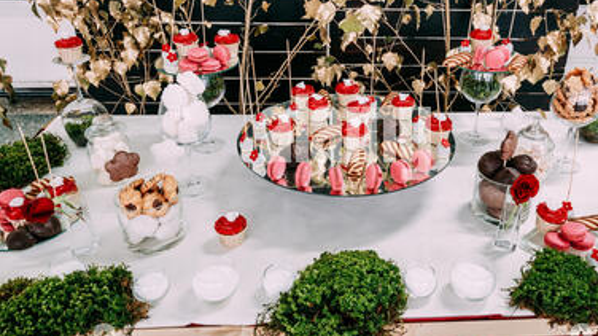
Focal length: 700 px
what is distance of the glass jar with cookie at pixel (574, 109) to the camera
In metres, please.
1.331
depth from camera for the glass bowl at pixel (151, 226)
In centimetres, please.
115.7
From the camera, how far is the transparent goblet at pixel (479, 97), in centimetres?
145.9
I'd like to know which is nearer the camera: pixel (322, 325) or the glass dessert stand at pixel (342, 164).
pixel (322, 325)
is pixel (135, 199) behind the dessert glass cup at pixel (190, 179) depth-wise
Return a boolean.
false
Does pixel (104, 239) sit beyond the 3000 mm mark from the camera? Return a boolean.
false
